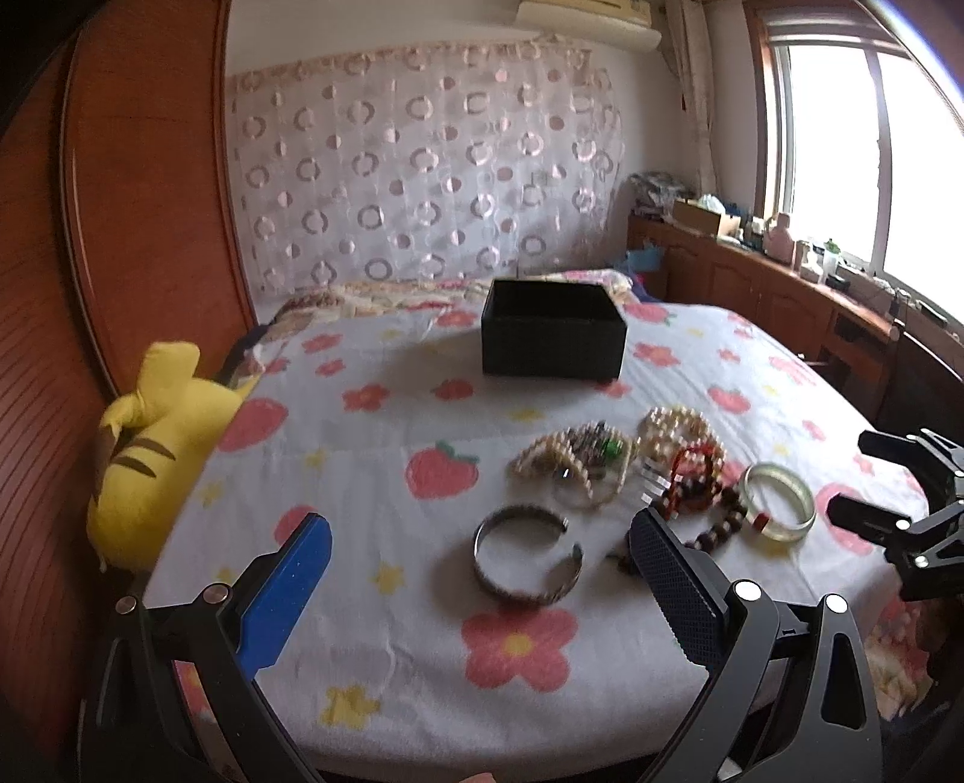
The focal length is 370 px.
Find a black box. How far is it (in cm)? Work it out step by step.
Pixel: (540, 327)
Endpoints: (481, 325), (625, 334)
Span in the image = sqrt((625 - 481)**2 + (334 - 325)**2) = 144 px
True span ~ 12.4 cm
Distance from the camera = focal length * true span / span in the image = 370 * 12.4 / 144 = 31.9 cm
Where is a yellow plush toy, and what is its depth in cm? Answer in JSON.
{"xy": [179, 414], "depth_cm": 45.8}
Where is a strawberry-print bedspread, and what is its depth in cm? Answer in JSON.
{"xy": [376, 422], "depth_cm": 28.8}
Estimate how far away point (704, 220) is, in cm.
144.8
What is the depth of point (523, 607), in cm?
16.3
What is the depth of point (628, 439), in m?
0.243
